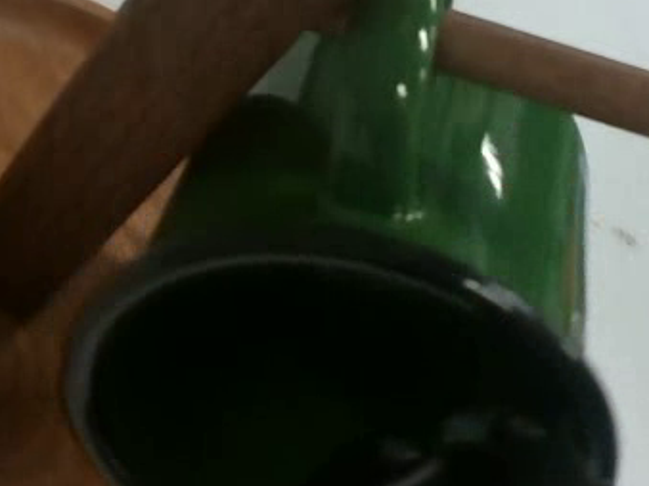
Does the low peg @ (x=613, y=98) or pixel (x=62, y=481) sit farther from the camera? pixel (x=62, y=481)
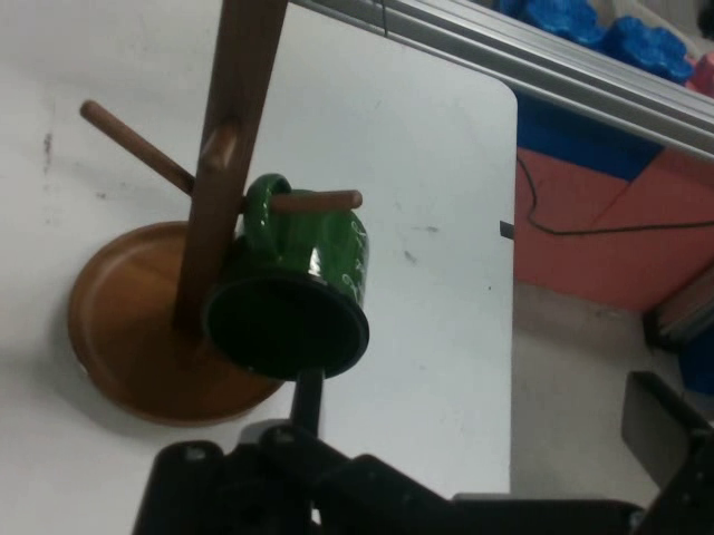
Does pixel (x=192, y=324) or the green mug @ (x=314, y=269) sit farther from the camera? pixel (x=192, y=324)
